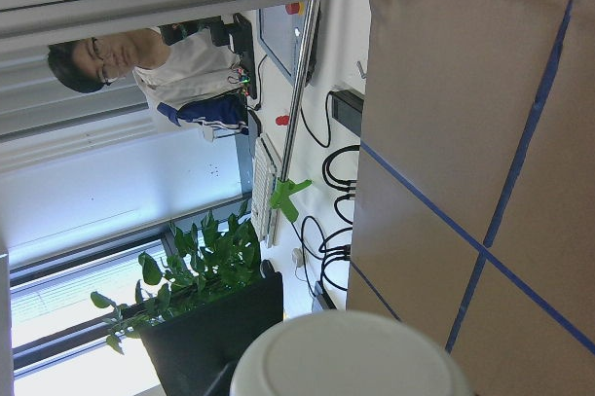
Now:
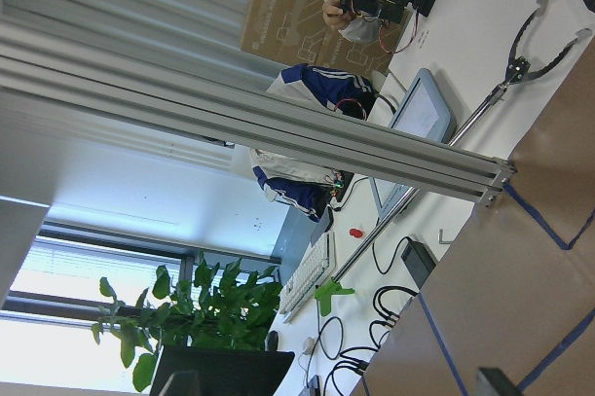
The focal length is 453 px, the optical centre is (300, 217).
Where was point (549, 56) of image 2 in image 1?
out of view
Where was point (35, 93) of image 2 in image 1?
out of view
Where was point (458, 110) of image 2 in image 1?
out of view
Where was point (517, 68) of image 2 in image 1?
out of view
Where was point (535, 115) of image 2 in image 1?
out of view
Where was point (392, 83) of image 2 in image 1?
out of view
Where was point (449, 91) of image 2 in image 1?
out of view
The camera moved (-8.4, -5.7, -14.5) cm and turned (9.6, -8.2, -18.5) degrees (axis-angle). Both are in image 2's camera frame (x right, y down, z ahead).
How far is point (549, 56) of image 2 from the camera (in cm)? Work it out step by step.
In image 1: out of view, so can't triangulate
Depth ≈ 68.4 cm
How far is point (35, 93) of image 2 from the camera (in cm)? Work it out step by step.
In image 1: out of view, so can't triangulate
Depth ≈ 46.4 cm
